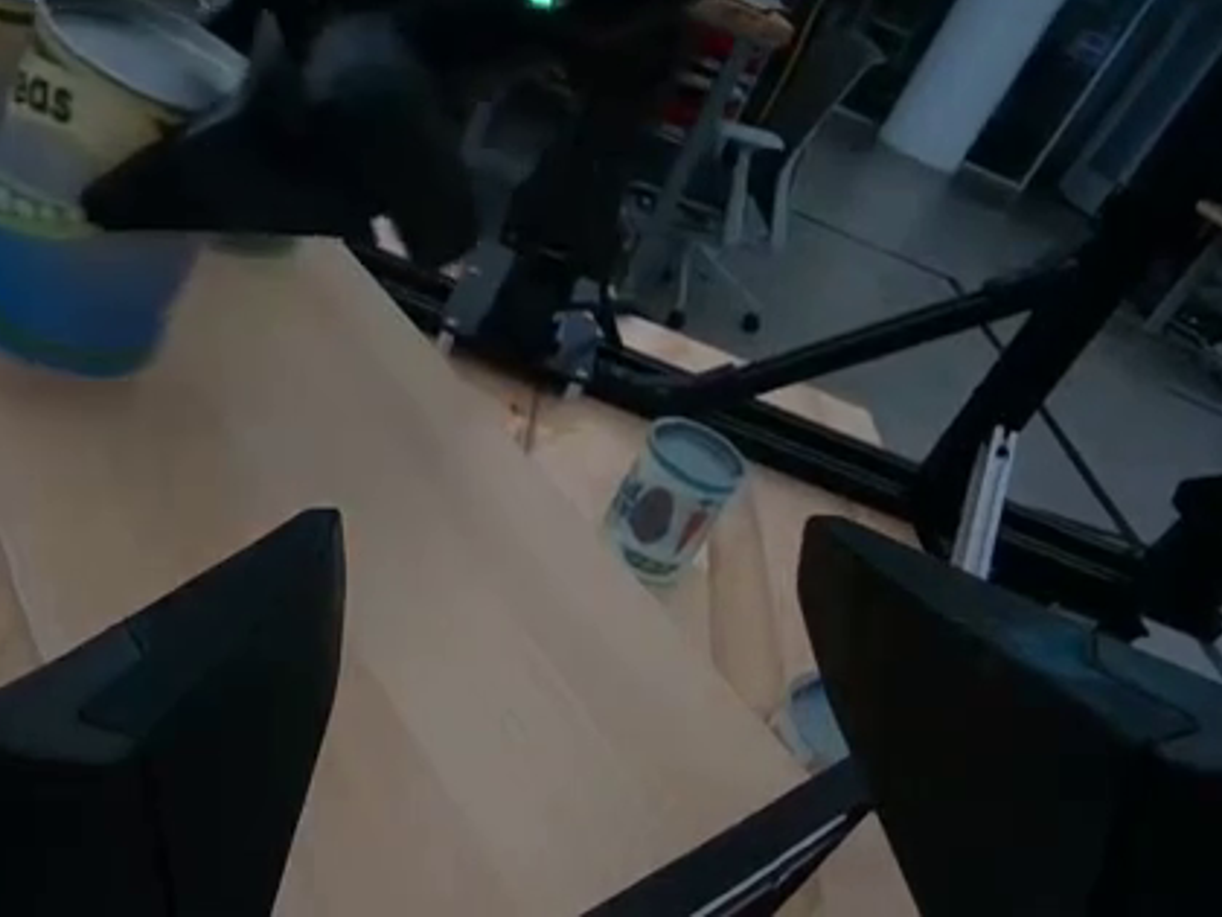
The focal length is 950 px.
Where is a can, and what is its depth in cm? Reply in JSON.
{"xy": [65, 286], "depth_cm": 28.5}
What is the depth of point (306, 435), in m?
0.335
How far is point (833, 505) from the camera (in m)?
0.754
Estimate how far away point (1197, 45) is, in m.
4.723
